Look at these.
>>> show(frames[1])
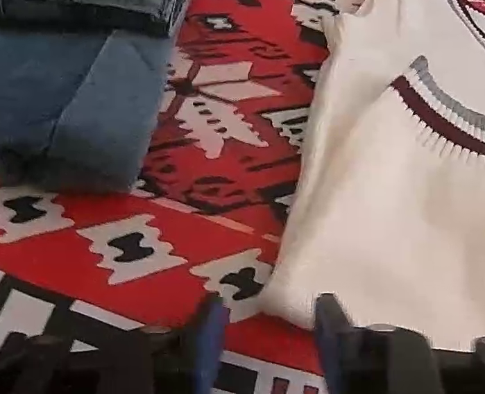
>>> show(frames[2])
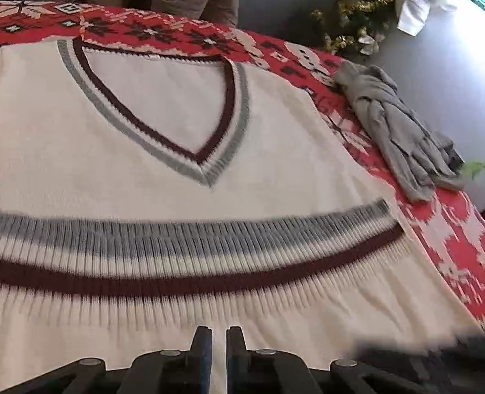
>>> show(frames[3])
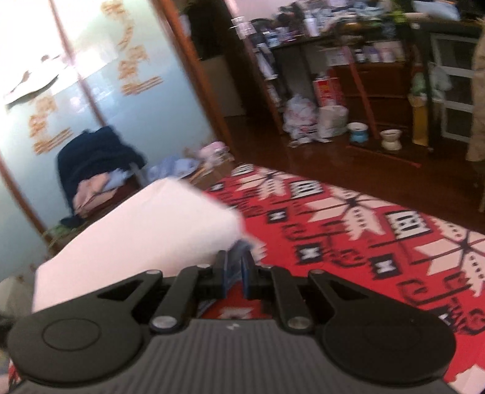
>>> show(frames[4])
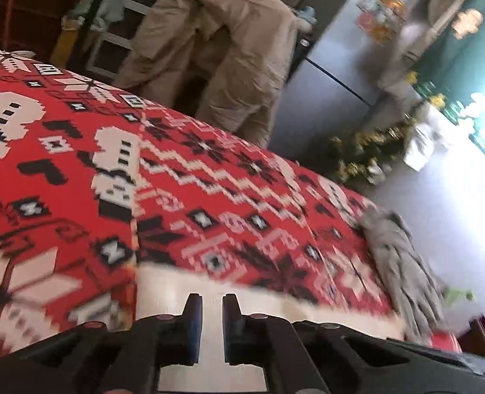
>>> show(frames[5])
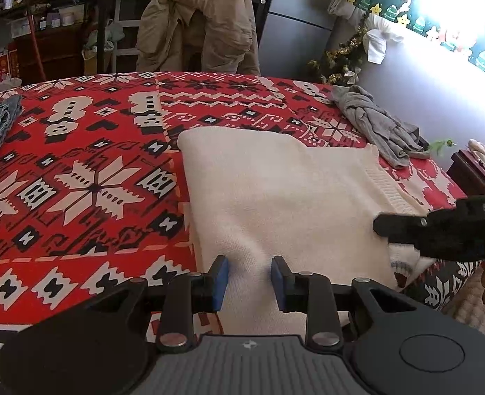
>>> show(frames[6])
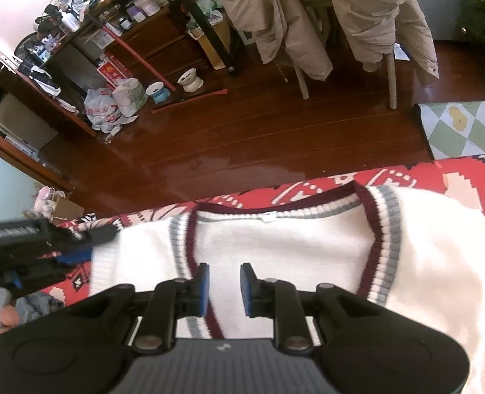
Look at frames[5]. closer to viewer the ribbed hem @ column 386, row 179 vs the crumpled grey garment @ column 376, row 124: the ribbed hem
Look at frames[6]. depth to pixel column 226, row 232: 22.2 cm
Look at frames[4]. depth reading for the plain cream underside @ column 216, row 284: 23.8 cm
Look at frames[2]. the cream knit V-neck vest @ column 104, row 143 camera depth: 24.8 cm
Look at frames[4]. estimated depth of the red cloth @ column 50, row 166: 23.6 cm
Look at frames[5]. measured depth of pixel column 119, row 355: 5.0 cm
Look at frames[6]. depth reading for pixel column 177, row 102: 135.6 cm
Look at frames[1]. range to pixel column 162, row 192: 20.8 cm
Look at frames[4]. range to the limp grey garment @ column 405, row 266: 43.0 cm
